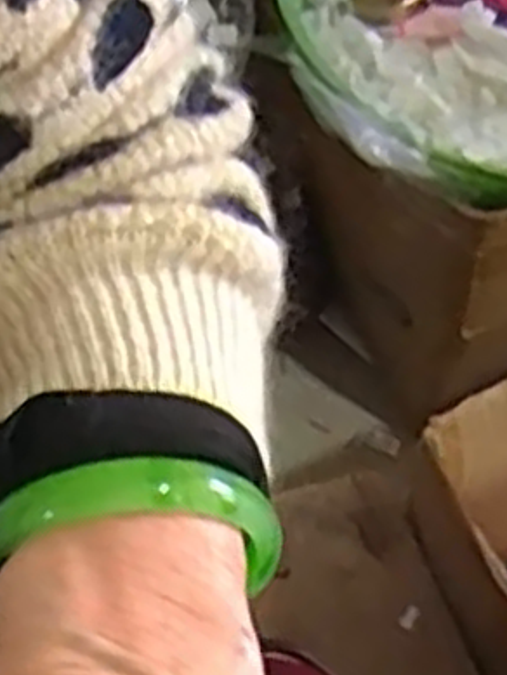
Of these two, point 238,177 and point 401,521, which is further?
point 401,521

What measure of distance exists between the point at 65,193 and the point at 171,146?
32 millimetres

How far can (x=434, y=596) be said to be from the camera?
0.819 metres

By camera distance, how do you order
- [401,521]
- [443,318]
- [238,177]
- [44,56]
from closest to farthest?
1. [44,56]
2. [238,177]
3. [401,521]
4. [443,318]

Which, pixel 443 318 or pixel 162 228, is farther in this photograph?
pixel 443 318

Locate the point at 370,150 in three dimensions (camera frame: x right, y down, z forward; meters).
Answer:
(0.080, -0.128, 0.816)

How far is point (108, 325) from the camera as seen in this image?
28.9 centimetres

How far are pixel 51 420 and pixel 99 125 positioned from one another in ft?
0.297

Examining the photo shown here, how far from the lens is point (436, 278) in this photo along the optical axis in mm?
966

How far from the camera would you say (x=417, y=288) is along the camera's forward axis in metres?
0.996

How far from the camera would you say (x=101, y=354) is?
0.926ft

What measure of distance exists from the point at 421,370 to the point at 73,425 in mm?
831

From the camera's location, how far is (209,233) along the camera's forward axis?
0.313 m

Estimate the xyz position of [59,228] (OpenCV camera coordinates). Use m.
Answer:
(-0.050, -0.028, 0.306)

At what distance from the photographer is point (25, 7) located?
271mm

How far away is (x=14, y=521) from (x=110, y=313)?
60 mm

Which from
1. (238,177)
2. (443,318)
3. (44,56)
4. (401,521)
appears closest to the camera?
(44,56)

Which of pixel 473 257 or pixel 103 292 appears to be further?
pixel 473 257

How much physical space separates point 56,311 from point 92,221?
0.086 feet

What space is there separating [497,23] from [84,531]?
32.28 inches

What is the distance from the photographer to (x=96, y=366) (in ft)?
0.919

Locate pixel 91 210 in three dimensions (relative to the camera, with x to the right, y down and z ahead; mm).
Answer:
(-42, -33, 307)

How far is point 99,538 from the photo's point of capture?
9.92 inches
